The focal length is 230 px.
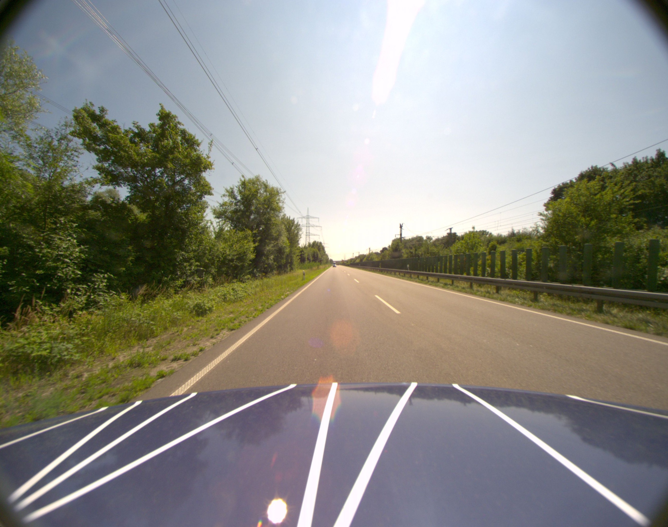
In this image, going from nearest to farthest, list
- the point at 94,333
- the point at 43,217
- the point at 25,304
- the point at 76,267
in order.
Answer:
the point at 94,333, the point at 25,304, the point at 76,267, the point at 43,217

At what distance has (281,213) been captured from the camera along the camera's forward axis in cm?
2755

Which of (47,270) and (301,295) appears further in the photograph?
(301,295)

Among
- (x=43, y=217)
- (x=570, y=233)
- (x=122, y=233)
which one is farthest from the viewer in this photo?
(x=570, y=233)

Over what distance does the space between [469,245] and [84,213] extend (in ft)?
76.0

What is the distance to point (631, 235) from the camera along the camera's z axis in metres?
8.86

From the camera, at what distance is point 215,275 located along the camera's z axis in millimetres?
15369

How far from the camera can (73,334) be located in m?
4.48

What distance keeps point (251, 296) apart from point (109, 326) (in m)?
7.07

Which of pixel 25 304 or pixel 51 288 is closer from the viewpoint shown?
pixel 25 304

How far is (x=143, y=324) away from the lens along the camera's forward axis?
18.3ft

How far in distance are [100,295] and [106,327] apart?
381cm

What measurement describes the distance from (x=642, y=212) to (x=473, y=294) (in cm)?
3977

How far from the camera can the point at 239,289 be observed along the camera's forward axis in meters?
11.9

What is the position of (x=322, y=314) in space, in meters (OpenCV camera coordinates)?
(-0.41, 1.60, 7.72)

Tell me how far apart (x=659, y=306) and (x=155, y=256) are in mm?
15762

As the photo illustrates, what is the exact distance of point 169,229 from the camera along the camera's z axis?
34.7 ft

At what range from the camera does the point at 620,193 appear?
9.07 metres

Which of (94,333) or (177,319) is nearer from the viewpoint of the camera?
(94,333)

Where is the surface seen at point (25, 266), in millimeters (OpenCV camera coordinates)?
(-8053, 7, 6094)

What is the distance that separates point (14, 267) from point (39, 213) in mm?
1919

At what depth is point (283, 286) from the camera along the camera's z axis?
16326mm

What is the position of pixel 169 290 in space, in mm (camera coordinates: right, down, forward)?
(-7432, 1081, 10517)
